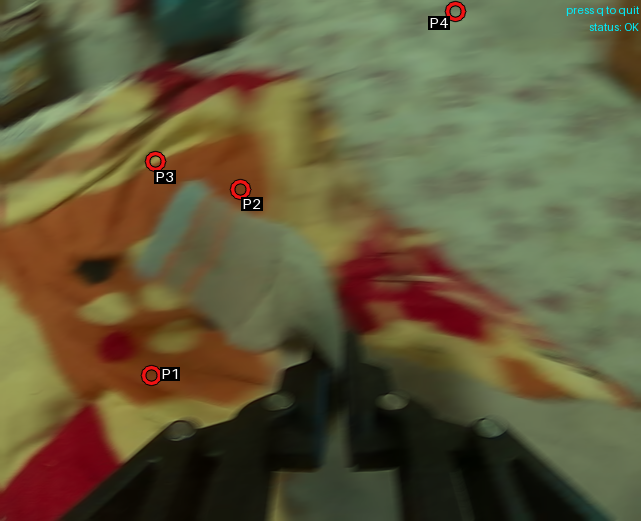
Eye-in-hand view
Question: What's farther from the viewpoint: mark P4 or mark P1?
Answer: In this photo, of mark P4 and mark P1, the more distant one is mark P4.

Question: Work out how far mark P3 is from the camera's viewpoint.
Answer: In this image, the depth of mark P3 is roughly 232mm.

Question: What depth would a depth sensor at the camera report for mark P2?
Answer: Looking through the camera, mark P2 is about 261mm away.

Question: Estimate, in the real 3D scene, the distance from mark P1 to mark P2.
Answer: Mark P2 lies at a distance from mark P1 of about 166mm.

